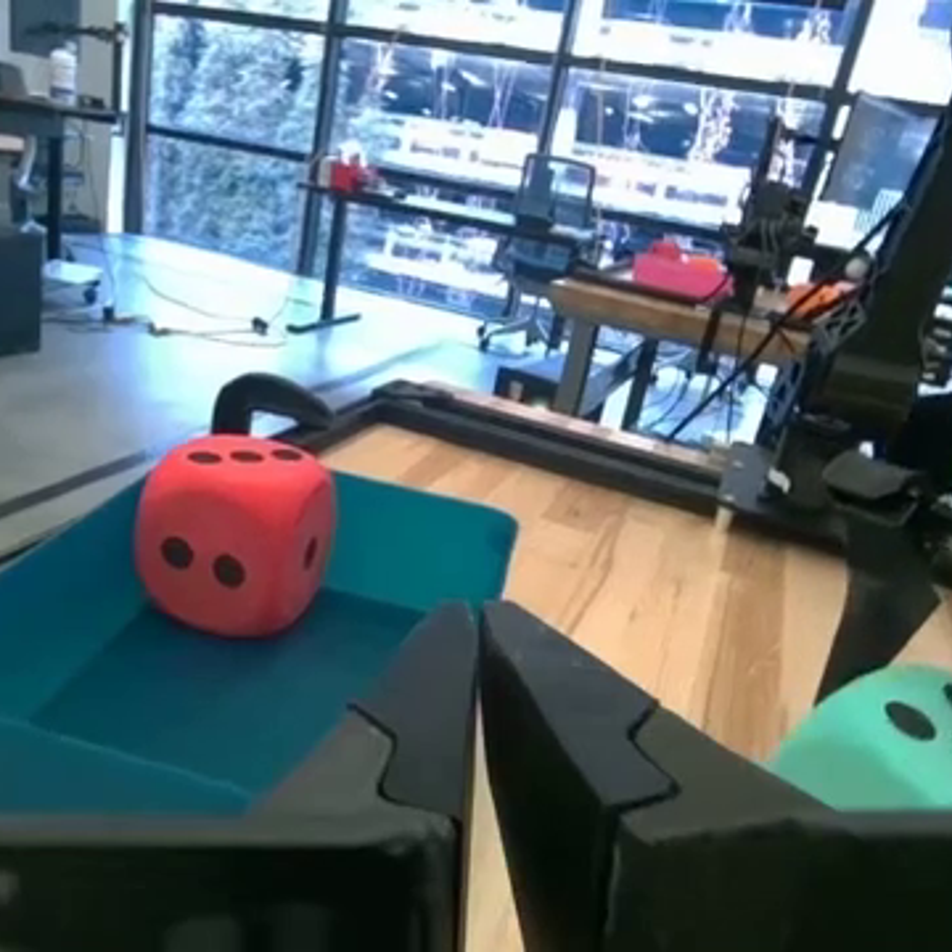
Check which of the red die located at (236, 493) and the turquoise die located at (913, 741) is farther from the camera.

the red die

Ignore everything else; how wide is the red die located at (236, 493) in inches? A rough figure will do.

4 inches

